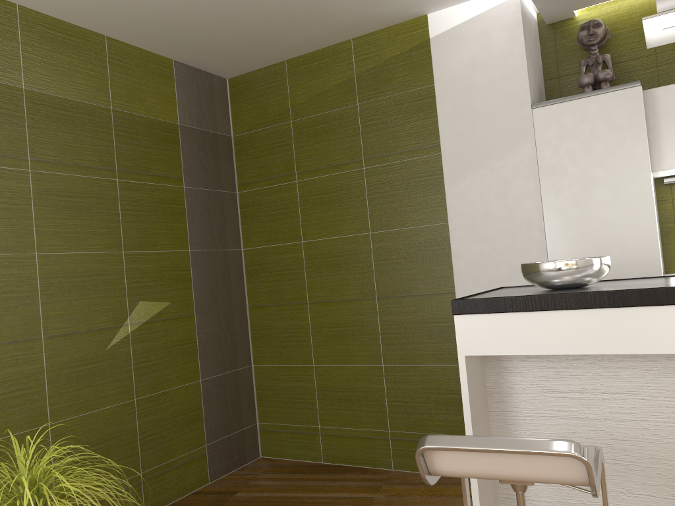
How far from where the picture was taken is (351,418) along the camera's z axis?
3808 mm

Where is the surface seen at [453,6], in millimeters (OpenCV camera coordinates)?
(679, -1436, 3410)

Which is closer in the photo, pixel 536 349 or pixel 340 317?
pixel 536 349

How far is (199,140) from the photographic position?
3961 mm

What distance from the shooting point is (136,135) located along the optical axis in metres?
3.49

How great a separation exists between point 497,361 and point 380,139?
189 centimetres

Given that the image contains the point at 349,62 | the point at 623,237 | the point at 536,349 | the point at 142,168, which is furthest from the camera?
the point at 349,62

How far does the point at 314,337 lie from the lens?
155 inches

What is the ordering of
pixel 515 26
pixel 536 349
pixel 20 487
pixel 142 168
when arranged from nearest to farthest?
pixel 20 487, pixel 536 349, pixel 515 26, pixel 142 168

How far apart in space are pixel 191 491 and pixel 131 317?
1.16 m

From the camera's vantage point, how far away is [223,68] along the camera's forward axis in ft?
13.3

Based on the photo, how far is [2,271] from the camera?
2.73 meters

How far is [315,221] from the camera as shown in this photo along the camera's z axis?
392cm

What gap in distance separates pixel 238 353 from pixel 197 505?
3.42ft

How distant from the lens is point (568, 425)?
205cm

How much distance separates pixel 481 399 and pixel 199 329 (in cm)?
218

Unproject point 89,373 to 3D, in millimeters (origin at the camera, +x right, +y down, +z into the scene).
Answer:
(-1303, 632, 3069)

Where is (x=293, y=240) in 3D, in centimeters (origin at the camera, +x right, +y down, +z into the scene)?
(-30, -8, 401)

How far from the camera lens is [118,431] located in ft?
10.5

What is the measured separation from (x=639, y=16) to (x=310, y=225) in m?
2.32

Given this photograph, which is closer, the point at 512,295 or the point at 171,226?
the point at 512,295

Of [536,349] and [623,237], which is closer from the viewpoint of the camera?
[536,349]

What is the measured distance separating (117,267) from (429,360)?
6.22 feet
